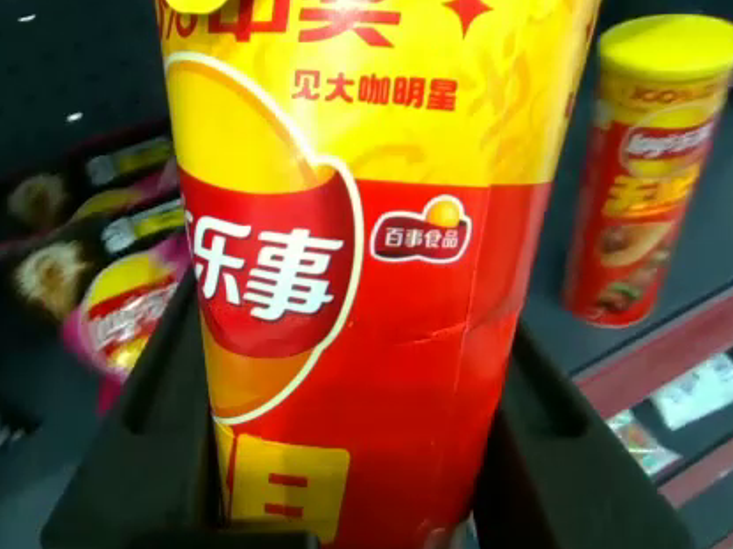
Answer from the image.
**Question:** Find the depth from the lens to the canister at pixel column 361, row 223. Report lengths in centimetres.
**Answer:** about 6.2cm

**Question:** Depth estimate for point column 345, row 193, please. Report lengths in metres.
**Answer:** about 0.060m

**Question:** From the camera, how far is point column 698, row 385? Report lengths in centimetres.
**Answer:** about 86.4cm

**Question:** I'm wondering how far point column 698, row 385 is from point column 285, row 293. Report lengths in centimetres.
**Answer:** about 94.3cm

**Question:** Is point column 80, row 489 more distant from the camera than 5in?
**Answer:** no

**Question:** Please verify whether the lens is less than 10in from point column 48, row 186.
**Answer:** no

